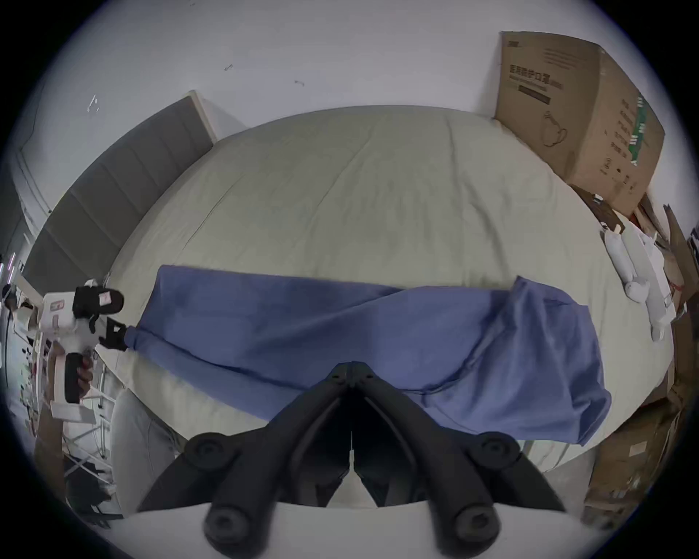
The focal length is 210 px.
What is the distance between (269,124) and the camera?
2.473ft

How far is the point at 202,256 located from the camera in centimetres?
29.9

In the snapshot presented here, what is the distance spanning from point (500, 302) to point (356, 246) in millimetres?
180

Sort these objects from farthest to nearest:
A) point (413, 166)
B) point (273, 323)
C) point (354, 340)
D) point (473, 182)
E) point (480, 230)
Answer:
1. point (413, 166)
2. point (473, 182)
3. point (480, 230)
4. point (273, 323)
5. point (354, 340)

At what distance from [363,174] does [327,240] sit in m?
0.172

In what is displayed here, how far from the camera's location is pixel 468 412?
12.6 centimetres

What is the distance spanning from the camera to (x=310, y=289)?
0.221 meters

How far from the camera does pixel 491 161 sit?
356mm

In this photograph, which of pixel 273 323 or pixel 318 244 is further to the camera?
pixel 318 244

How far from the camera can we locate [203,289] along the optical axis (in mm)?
247

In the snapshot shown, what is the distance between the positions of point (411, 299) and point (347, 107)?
0.964 metres

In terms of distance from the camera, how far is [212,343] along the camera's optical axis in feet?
0.646

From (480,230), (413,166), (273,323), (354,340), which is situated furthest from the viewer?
(413,166)

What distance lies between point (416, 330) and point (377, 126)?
60.1cm

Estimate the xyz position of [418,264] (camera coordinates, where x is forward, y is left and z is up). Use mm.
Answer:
(234, -81, 18)

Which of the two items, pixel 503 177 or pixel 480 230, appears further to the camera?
pixel 503 177

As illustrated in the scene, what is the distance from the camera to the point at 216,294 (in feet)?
0.778

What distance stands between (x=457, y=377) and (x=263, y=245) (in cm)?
29.2

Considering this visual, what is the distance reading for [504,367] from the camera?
13.1 centimetres

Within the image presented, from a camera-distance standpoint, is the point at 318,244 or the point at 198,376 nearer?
the point at 198,376

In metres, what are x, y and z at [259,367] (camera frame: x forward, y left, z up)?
(0.178, 0.088, -0.085)

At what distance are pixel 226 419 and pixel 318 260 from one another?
8.59 inches

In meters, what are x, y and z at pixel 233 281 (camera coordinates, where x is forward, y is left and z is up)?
(0.246, 0.154, -0.002)
